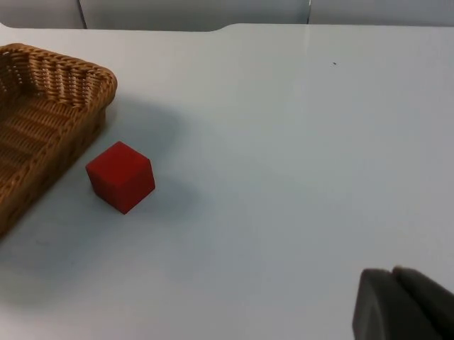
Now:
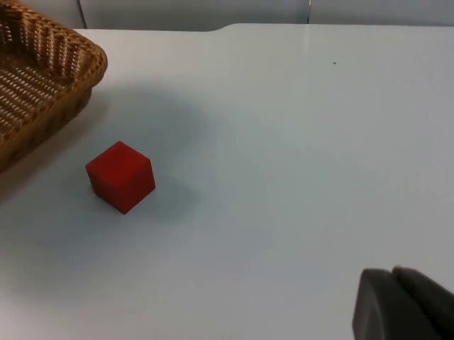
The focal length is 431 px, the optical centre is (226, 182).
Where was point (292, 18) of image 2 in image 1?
[292, 18]
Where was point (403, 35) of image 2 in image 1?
[403, 35]
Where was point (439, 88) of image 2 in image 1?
[439, 88]
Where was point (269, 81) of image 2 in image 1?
[269, 81]
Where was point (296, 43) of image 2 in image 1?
[296, 43]
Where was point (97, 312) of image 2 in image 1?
[97, 312]
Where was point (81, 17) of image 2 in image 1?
[81, 17]
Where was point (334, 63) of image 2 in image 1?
[334, 63]
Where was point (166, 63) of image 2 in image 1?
[166, 63]
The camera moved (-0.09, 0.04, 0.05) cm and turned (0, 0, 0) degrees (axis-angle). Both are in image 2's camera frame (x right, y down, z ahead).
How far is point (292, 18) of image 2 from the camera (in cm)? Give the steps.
Same point in image 1: (292, 18)
Lens distortion: small
With the camera's turn undone = (292, 18) rotated by (0, 0, 0) degrees = (292, 18)
Disparity in x = 292 - 292 = 0 px, too small to triangulate
Depth ≈ 77.3 cm
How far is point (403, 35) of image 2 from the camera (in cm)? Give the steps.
Same point in image 1: (403, 35)
Lens distortion: small
With the camera's turn undone = (403, 35) rotated by (0, 0, 0) degrees = (403, 35)
Disparity in x = 403 - 403 = 0 px, too small to triangulate
Depth ≈ 72.5 cm
